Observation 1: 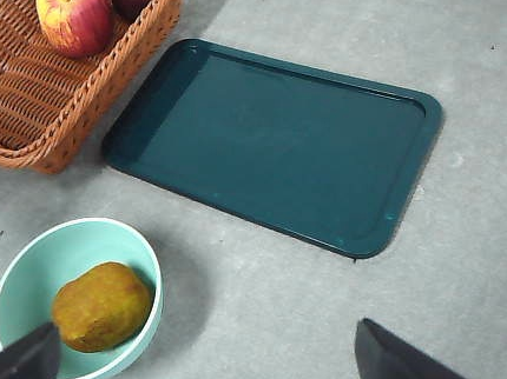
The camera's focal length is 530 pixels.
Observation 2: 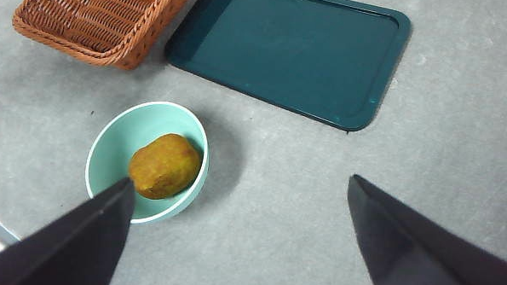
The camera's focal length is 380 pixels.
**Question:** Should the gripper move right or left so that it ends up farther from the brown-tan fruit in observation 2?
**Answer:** Right

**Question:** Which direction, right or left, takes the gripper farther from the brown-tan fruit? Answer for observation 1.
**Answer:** Right

